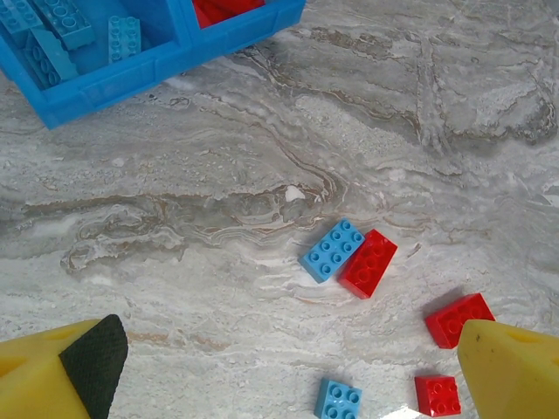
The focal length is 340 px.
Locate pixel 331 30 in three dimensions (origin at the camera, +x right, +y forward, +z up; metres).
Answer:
(0.065, 0.465, 0.246)

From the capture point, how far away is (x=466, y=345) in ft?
0.294

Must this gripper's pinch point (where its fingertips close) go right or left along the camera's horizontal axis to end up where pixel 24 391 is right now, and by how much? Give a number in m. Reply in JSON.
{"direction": "left", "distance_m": 0.048}

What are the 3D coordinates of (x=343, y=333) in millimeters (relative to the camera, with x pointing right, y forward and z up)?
(58, 332, -120)

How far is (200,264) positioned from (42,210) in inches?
5.90

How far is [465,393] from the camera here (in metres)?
0.340

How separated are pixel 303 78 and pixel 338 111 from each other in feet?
0.199

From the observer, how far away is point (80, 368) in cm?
7.6

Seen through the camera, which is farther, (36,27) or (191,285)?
(36,27)

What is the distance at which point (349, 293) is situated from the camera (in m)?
0.347

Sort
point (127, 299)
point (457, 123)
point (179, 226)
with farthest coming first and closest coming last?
1. point (457, 123)
2. point (179, 226)
3. point (127, 299)

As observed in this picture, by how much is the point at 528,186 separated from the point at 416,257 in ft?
0.695

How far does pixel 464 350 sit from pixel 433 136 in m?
0.403

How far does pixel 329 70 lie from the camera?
439 millimetres

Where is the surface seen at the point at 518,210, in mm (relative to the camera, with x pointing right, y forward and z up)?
(300, 434, -1)

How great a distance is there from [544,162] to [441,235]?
8.63 inches

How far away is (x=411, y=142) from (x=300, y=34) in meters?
0.203

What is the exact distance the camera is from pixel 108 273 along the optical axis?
0.992ft

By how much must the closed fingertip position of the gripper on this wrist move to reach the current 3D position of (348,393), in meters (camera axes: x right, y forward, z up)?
(0.055, 0.202, -0.124)

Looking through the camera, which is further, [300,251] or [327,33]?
[327,33]

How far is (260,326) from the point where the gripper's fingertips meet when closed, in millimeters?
236

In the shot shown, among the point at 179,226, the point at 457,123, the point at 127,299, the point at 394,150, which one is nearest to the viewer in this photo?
the point at 127,299

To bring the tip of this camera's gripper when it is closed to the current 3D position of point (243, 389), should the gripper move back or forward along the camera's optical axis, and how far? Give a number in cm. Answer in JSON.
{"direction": "forward", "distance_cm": 20.3}

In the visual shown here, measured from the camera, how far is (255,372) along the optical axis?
11.92 inches

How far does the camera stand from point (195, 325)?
305 millimetres

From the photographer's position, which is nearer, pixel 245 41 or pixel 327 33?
pixel 245 41

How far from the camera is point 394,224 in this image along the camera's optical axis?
0.385 m
